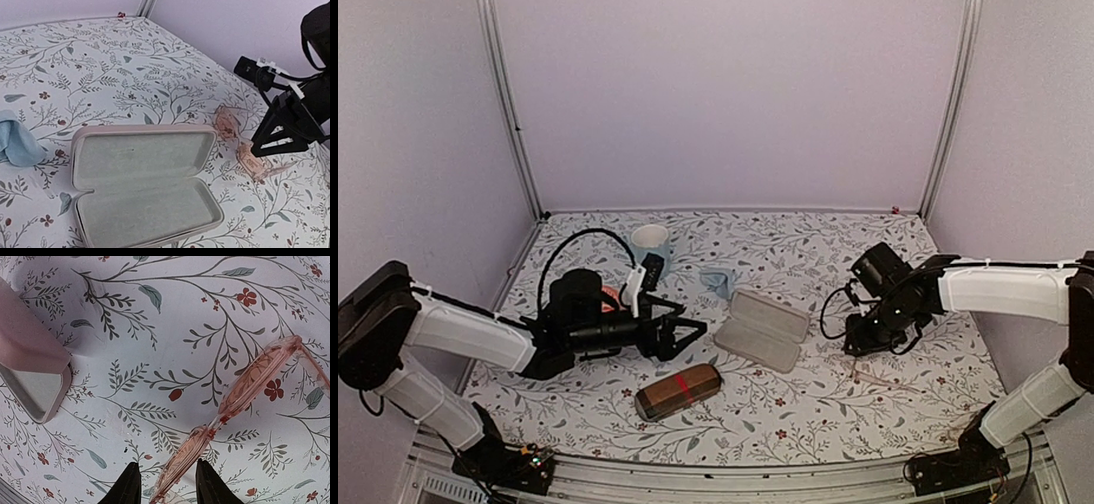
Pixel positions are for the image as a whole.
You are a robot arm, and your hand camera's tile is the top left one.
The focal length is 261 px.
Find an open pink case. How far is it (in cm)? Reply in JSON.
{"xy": [145, 193], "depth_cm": 28.7}
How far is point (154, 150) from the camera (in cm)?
27.4
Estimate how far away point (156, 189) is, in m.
0.295
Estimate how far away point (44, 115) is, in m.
0.304
